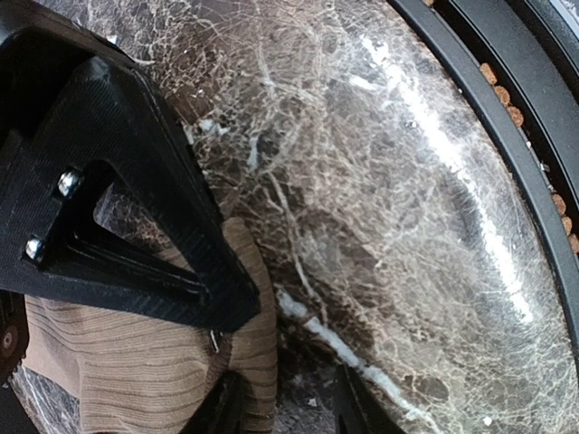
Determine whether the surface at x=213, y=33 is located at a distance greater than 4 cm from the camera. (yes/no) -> Yes
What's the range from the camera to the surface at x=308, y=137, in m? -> About 0.097 m
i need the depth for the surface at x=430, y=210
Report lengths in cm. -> About 8.8 cm
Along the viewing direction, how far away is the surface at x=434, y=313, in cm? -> About 8.9 cm
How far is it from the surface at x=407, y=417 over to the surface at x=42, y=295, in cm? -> About 12.5 cm
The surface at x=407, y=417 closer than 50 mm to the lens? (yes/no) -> No
